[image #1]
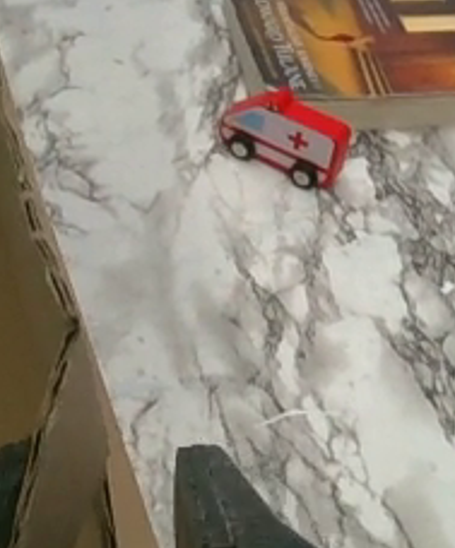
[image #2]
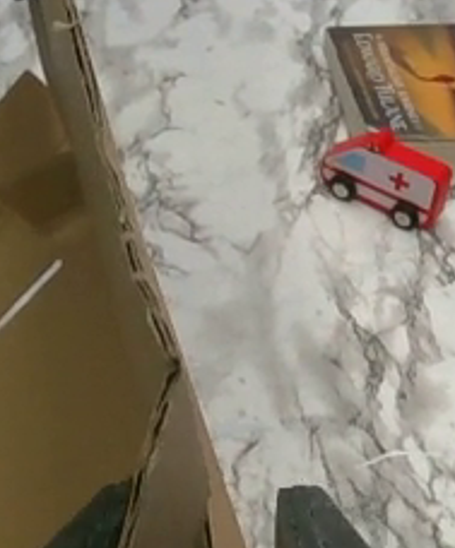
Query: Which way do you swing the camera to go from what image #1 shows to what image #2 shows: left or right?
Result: left
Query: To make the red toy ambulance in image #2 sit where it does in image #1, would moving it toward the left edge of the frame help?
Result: yes
